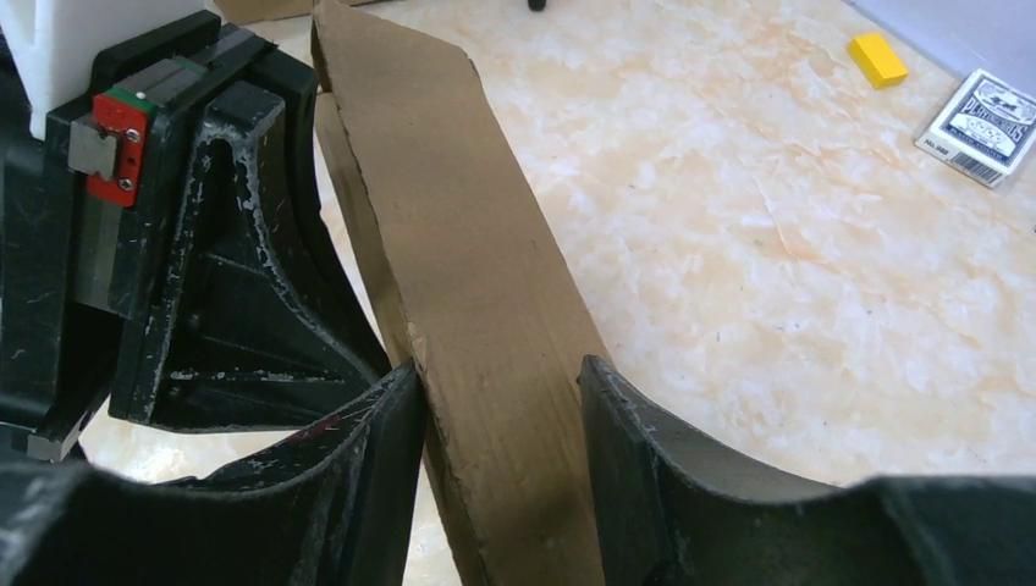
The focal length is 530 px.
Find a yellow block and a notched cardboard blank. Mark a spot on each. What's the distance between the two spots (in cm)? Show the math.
Yellow block: pixel (872, 54), depth ≈ 44.7 cm
Notched cardboard blank: pixel (477, 299), depth ≈ 15.0 cm
Difference in the image plane ≈ 37.8 cm
Depth difference = 44.7 − 15.0 = 29.7 cm
Total distance = √(difference in the image plane² + depth difference²) = √(37.8² + 29.7²) = 48.1 cm
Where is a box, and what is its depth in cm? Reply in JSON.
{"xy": [980, 134], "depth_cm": 40.5}
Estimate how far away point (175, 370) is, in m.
0.138
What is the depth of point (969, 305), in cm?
36.7
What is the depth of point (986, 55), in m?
0.460
